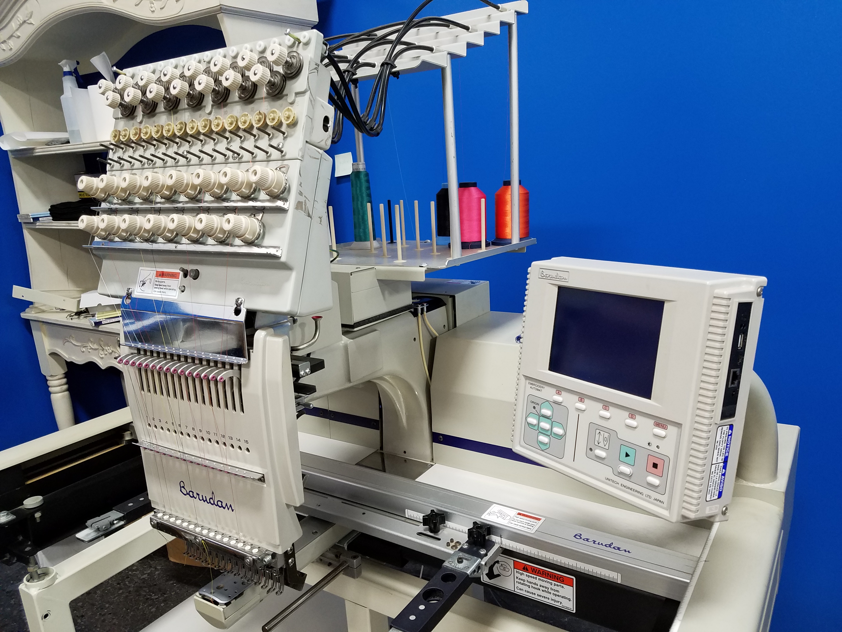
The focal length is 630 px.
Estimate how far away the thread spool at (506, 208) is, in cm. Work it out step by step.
Edges: (508, 180), (506, 244)
Actual span ≈ 12.1 cm
Span in the image = √((508 − 506)² + (244 − 180)²) = 64 px
Depth = focal length × actual span / span in the image = 630 × 12.1 / 64 = 119.1 cm
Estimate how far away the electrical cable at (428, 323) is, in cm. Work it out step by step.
Edges: (422, 306), (436, 337)
Actual span ≈ 5.3 cm
Span in the image = √((436 − 422)² + (337 − 306)²) = 34 px
Depth = focal length × actual span / span in the image = 630 × 5.3 / 34 = 98.2 cm
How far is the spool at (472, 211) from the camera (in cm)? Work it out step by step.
Edges: (472, 182), (472, 248)
Actual span ≈ 12.3 cm
Span in the image = 248 − 182 = 66 px
Depth = focal length × actual span / span in the image = 630 × 12.3 / 66 = 117.4 cm
